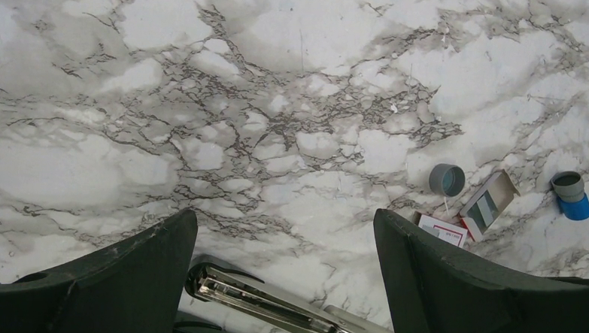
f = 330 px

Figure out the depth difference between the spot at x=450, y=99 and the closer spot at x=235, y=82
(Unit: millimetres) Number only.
73

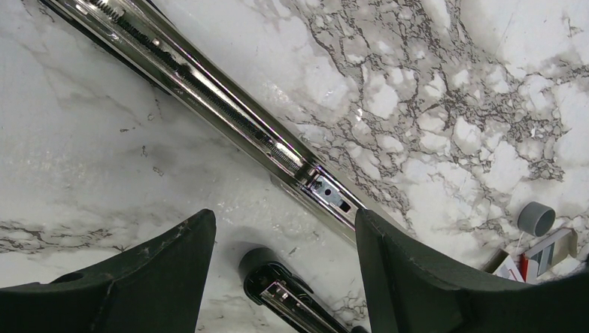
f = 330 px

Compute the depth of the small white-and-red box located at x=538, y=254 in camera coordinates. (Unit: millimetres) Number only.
340

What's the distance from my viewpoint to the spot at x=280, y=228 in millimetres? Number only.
213

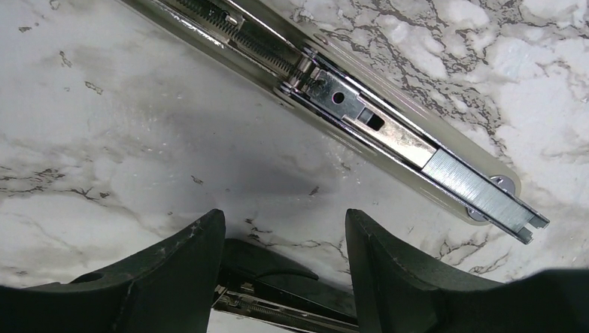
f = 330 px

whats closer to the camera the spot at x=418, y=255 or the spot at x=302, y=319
spot at x=418, y=255

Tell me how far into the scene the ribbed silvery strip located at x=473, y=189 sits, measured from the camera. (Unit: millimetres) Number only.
140

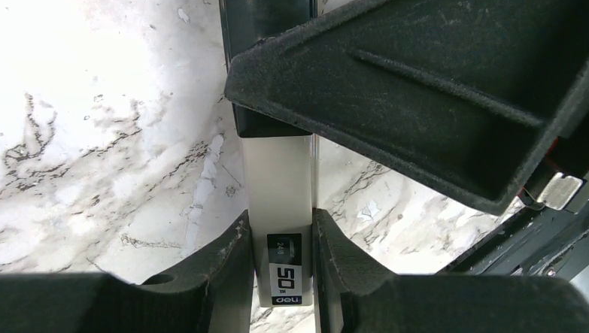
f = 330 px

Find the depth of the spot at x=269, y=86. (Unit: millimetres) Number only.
88

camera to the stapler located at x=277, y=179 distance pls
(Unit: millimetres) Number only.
111

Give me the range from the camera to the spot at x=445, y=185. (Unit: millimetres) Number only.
85

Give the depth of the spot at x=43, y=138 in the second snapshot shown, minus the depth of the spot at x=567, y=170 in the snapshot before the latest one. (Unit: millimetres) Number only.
-33

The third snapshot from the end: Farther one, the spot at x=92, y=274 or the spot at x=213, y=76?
spot at x=213, y=76

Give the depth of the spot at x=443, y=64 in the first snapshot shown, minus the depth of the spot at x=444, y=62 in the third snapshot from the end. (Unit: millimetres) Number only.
91

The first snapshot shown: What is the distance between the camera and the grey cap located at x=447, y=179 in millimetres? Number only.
315

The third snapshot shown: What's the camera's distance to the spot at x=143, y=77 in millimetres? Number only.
127

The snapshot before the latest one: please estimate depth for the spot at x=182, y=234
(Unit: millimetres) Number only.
110

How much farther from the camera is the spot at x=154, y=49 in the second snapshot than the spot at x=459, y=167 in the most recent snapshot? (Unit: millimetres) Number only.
65

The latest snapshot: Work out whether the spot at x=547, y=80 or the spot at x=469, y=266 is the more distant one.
spot at x=469, y=266

